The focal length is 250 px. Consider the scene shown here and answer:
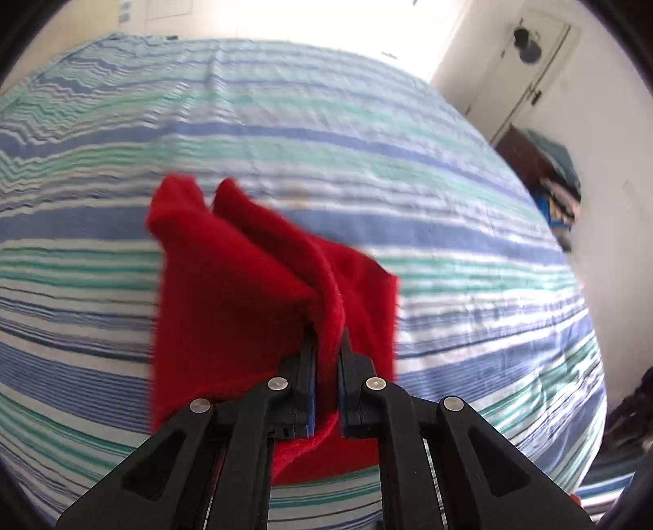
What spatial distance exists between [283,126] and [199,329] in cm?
39.0

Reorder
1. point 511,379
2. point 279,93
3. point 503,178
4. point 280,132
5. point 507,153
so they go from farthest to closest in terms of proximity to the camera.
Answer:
point 507,153 → point 503,178 → point 279,93 → point 280,132 → point 511,379

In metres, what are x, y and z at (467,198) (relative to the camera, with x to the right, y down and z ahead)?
(0.301, -0.149, 0.452)

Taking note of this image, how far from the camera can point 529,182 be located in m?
1.221

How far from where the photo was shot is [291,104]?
476mm

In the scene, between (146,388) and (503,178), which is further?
(503,178)

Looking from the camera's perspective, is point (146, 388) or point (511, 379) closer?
point (146, 388)

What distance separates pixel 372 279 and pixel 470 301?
0.557 feet

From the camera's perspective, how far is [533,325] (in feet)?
1.105

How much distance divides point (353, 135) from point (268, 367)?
1.471ft

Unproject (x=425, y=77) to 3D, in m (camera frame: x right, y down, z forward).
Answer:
(0.865, -1.623, 1.541)

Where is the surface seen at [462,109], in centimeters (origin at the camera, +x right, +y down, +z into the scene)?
(152.0, -175.2, 204.4)

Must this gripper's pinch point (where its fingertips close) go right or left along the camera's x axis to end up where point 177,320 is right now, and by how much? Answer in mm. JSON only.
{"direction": "left", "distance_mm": 134}

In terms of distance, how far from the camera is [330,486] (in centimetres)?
16.4

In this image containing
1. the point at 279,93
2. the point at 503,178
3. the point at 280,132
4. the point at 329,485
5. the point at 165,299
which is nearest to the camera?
the point at 329,485

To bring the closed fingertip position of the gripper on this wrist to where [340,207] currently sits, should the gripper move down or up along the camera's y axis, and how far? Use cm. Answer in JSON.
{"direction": "up", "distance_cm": 12.0}

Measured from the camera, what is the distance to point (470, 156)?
1.965 ft

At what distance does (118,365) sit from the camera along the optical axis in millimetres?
170

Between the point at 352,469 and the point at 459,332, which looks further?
the point at 459,332

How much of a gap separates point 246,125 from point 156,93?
32.7 centimetres

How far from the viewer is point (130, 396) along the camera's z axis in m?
0.160

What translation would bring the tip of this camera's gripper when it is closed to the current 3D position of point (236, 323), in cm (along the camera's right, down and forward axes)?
(-7.5, 1.2, 7.5)

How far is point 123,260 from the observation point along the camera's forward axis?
0.223 m

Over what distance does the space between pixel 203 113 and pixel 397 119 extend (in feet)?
1.573

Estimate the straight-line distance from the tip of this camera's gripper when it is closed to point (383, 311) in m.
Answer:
0.138

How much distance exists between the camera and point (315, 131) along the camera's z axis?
16.91 inches

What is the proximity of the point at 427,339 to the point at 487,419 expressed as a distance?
147 mm
